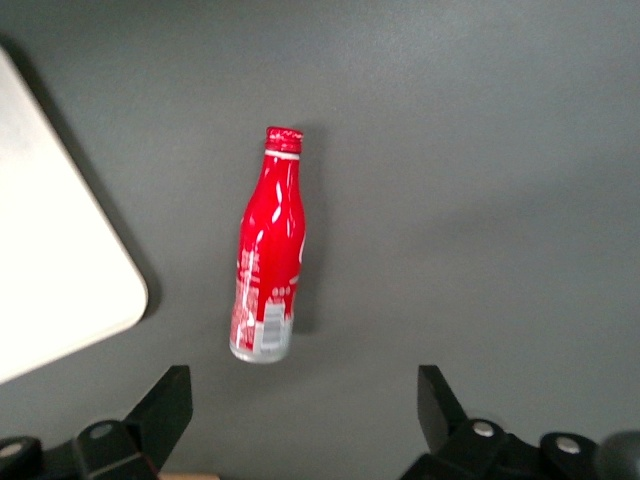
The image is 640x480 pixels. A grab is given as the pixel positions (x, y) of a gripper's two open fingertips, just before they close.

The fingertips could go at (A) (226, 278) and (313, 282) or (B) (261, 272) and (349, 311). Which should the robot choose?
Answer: A

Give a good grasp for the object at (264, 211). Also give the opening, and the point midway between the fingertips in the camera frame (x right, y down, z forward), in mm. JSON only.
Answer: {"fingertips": [[229, 238], [316, 250]], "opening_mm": 71, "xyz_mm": [-42, 3, 316]}

